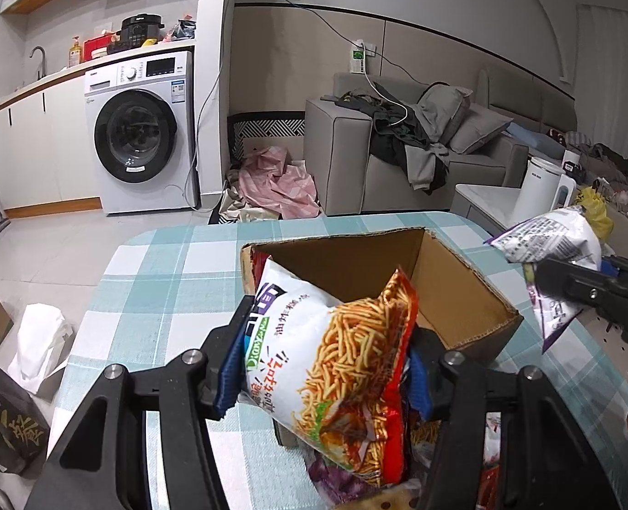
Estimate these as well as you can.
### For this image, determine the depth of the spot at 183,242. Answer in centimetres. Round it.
about 53 cm

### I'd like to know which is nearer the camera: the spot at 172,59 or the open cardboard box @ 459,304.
the open cardboard box @ 459,304

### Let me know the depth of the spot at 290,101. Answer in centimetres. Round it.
about 191 cm

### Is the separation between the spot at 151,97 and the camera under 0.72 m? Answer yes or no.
no

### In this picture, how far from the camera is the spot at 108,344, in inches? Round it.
about 12 in

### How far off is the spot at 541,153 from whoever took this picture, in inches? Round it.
about 67 in

